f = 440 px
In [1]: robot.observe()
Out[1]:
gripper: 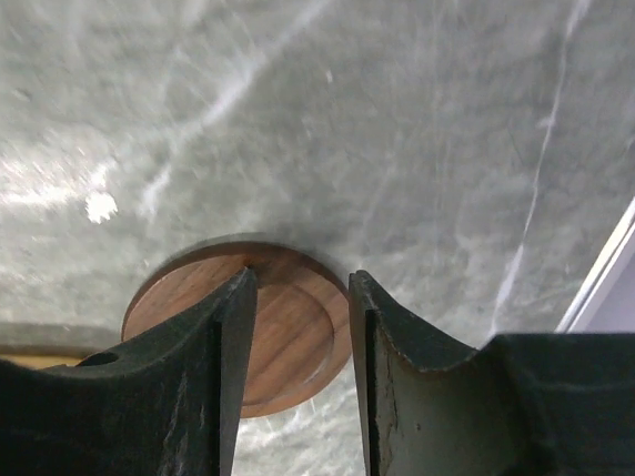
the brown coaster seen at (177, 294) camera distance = 6.2 inches.
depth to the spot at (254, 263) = 6.0 inches.
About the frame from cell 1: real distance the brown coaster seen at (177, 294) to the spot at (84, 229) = 1.5 inches.
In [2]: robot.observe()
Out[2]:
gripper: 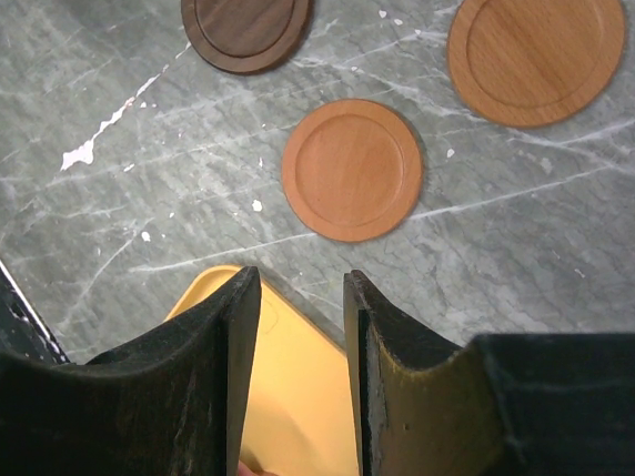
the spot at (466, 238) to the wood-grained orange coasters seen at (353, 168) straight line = 3.2 inches.
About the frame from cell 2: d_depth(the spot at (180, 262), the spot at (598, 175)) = 3.2 inches.
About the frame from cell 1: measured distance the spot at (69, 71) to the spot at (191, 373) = 3.5 inches.
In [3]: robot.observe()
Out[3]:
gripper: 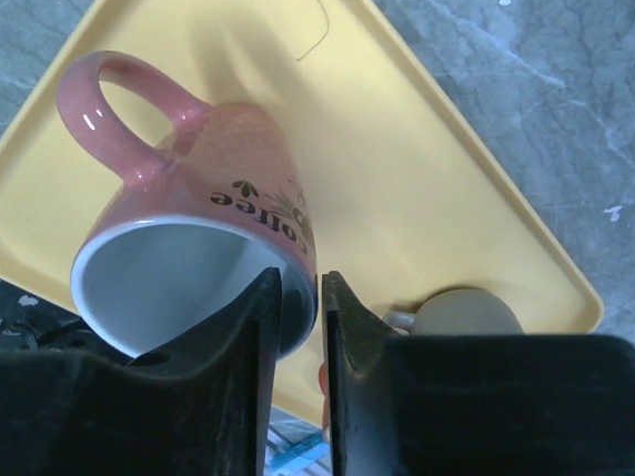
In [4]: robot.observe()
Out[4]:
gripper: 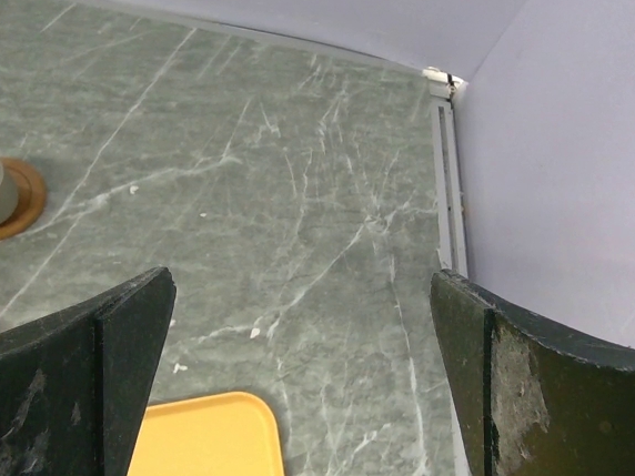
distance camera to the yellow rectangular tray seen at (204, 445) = 14.3 inches.
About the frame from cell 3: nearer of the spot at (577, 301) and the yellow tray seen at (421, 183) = The yellow tray seen at (421, 183).
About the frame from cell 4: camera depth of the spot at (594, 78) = 15.1 inches.
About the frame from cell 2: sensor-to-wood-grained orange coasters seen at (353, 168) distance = 10.8 inches.
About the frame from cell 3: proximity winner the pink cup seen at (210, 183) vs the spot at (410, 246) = The pink cup seen at (210, 183).
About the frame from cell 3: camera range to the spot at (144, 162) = 4.5 inches.
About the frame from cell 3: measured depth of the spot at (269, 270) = 5.6 inches.
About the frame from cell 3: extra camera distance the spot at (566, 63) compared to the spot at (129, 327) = 1.2 inches.
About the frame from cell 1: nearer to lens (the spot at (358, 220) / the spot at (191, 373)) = The spot at (191, 373).
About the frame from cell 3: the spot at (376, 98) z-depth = 6.9 inches.
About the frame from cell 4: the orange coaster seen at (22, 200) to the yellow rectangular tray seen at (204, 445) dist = 11.2 inches.
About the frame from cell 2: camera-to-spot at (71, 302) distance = 14.2 inches.
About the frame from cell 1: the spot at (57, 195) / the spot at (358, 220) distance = 3.8 inches.
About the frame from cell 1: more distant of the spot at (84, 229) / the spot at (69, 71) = The spot at (84, 229).
